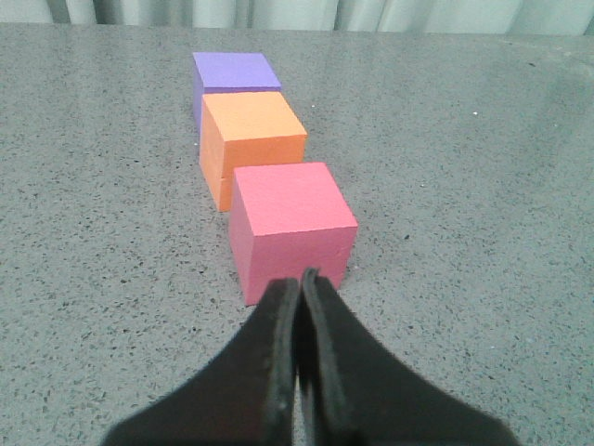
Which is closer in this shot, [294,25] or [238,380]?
[238,380]

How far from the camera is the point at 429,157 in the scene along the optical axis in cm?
42.1

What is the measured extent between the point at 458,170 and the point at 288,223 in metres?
0.230

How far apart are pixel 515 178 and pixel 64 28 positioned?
1.646 ft

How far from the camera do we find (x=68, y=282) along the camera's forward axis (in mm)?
264

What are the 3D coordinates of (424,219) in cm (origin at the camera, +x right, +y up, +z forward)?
(9.8, -1.3, 35.2)

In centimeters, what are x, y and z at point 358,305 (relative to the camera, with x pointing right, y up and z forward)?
(3.8, -6.3, 28.1)

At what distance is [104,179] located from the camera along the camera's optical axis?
0.335 m

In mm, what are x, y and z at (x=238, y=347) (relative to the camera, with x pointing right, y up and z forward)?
(-11, -26, 82)

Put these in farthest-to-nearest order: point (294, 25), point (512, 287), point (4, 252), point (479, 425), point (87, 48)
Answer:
point (294, 25) → point (87, 48) → point (512, 287) → point (4, 252) → point (479, 425)

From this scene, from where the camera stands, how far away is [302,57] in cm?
55.3

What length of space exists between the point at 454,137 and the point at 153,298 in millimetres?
329

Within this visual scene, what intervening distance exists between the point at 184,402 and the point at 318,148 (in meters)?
0.354

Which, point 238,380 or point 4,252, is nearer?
point 238,380

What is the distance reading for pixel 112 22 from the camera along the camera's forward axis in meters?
0.570

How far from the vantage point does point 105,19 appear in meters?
0.564

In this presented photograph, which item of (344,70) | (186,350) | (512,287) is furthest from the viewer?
(344,70)

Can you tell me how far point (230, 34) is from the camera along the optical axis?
573 millimetres

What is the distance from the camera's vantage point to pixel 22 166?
333mm

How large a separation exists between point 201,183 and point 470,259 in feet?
0.670

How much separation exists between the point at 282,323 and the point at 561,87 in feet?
2.078

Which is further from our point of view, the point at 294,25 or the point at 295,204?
the point at 294,25

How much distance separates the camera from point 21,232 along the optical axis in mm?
287
